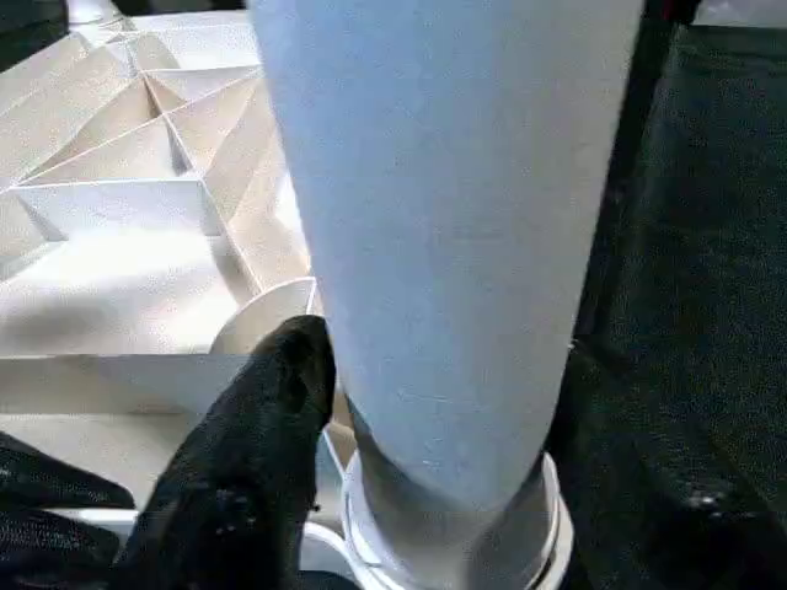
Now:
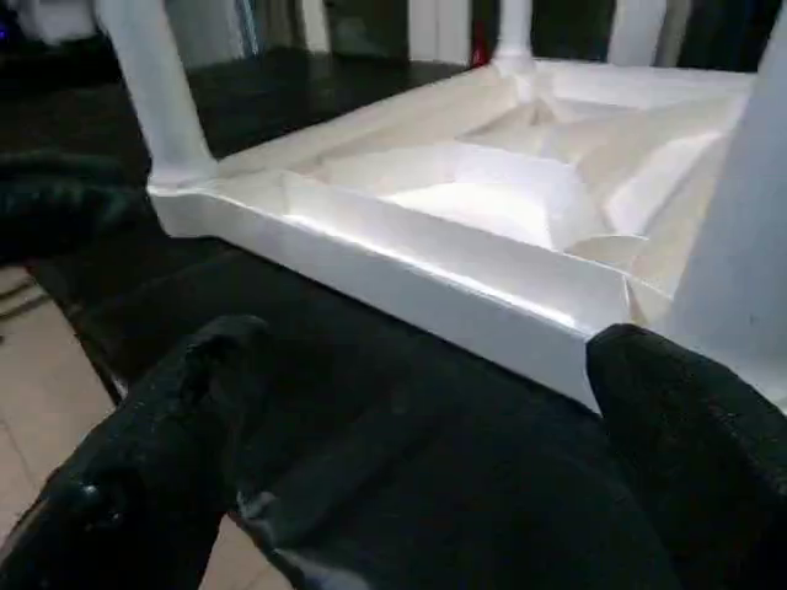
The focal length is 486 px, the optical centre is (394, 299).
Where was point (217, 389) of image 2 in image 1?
on the gripper
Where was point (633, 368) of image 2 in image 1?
on the gripper
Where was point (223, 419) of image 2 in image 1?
on the gripper
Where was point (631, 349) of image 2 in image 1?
on the gripper
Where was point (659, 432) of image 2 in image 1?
on the gripper
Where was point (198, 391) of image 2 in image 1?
on the gripper
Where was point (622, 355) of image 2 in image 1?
on the gripper
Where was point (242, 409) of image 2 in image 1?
on the gripper
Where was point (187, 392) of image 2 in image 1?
on the gripper
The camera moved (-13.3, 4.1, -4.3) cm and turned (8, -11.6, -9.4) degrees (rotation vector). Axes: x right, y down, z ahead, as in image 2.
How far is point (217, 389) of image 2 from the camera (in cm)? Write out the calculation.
Match in image 1: it moves with the camera, so can't triangulate
Depth by eye ~ 7.3 cm
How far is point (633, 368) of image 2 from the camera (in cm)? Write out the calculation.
Match in image 1: it moves with the camera, so can't triangulate
Depth by eye ~ 8.1 cm
